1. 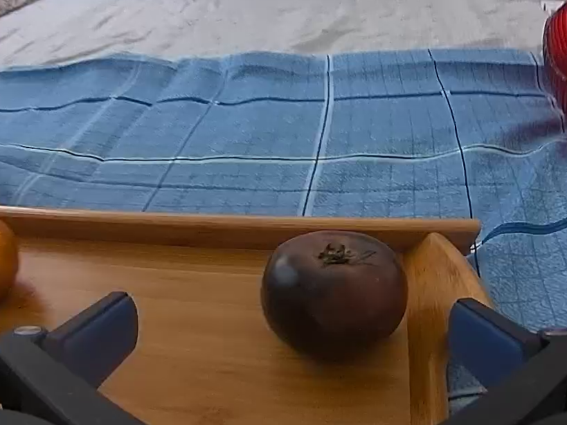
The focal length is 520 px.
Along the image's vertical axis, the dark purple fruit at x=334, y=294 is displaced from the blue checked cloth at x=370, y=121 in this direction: down.
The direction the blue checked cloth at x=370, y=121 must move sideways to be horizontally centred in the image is left.
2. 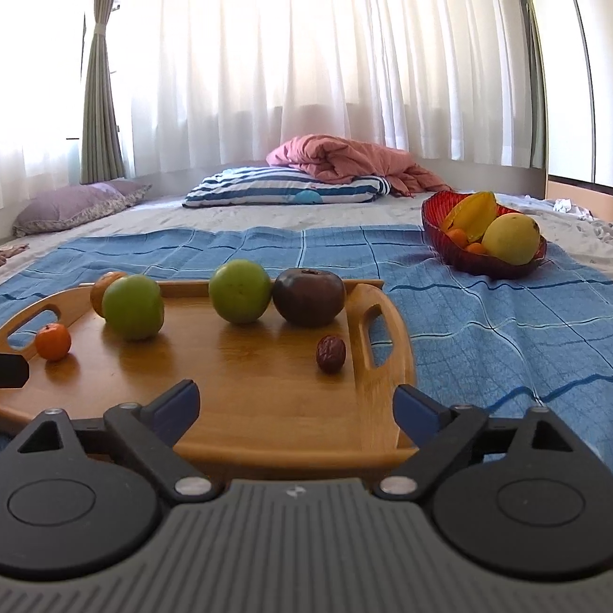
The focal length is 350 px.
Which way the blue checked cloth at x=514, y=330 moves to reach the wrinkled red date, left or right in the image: left.
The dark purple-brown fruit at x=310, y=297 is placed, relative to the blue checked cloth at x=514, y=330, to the left in this shot.
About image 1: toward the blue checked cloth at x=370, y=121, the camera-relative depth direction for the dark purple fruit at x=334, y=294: farther
